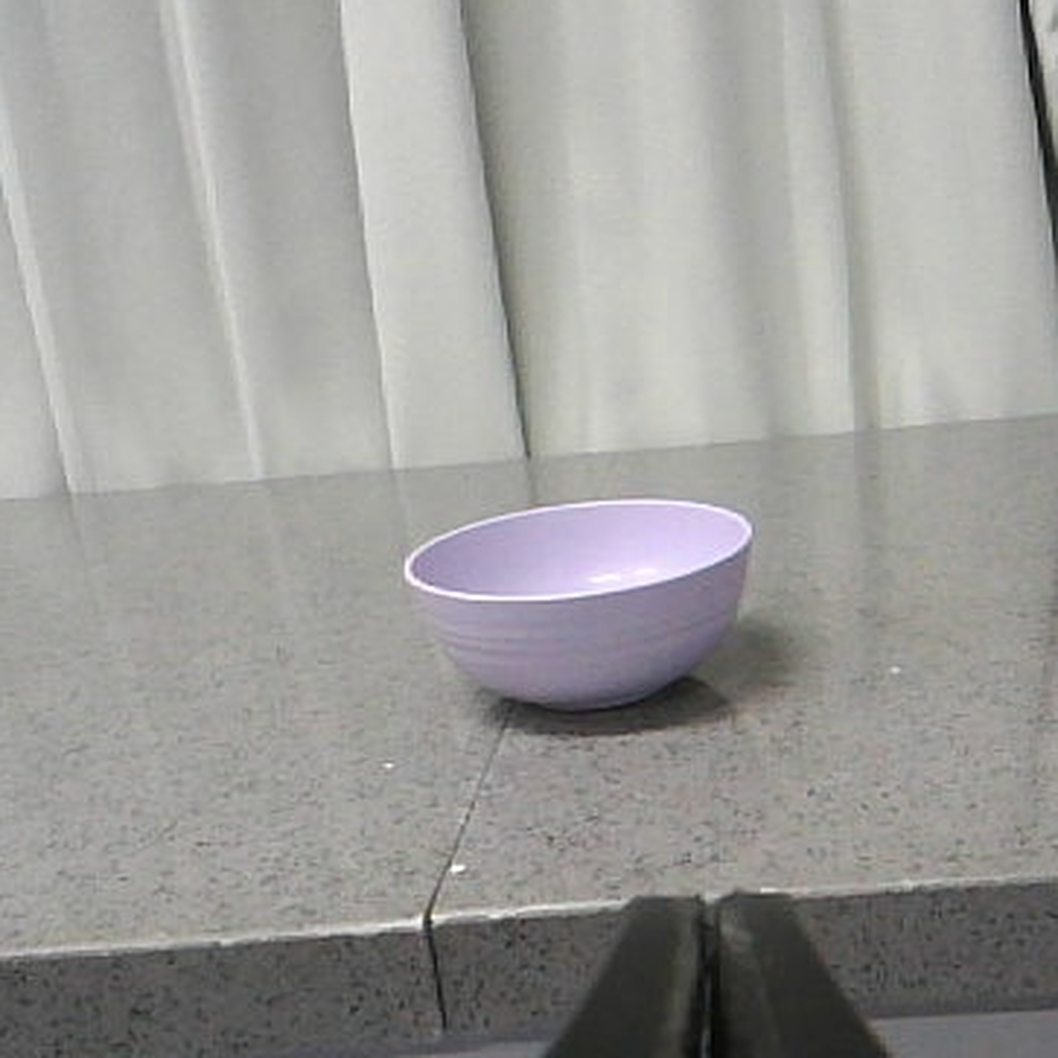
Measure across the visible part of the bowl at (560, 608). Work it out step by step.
Physical size ≈ 11.4 cm
Edges: (429, 623), (742, 588)
Size in the image = √((742 - 429)² + (623 - 588)²) = 315 px
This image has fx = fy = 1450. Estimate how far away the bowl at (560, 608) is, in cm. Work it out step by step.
Depth = focal length · physical size / size in the image = 1450 · 11.4 / 315 = 52.5 cm
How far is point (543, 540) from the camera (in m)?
0.61
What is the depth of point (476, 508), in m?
0.89
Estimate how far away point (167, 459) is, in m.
1.04
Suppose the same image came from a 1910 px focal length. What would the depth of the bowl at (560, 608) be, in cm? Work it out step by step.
Depth = focal length · physical size / size in the image = 1910 · 11.4 / 315 = 69.1 cm
